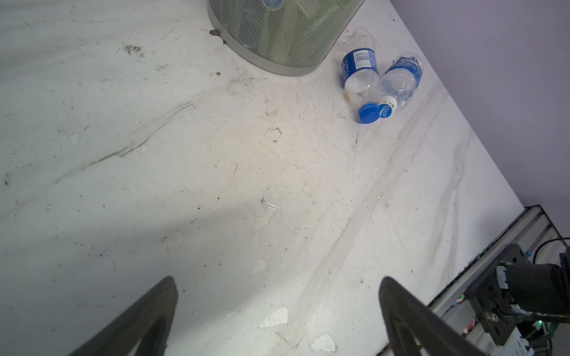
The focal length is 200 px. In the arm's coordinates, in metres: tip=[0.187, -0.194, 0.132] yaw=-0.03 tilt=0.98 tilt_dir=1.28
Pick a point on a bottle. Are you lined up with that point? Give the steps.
Bottle: pixel (357, 46)
Where the gripper would land if it went straight down: (234, 287)
Gap right in the picture: about 0.166 m
Gap up in the picture: about 0.341 m
Picture right, in the arm's axes = (cos(yaw), sin(yaw)) = (cos(-0.03), sin(-0.03)) = (1.000, -0.030)
Picture up, in the arm's axes = (-sin(yaw), cos(yaw)) = (0.030, 1.000)
Move = gap right * picture right + gap up * picture up = 0.166 * (1.000, -0.030) + 0.341 * (0.030, 1.000) = (0.176, 0.336) m
Target = tip + move = (0.187, -0.194) + (0.176, 0.336) = (0.363, 0.142) m
Distance to move = sqrt(0.176^2 + 0.336^2) = 0.379 m
Lined up (within 0.02 m)? 0.379 >= 0.02, so no
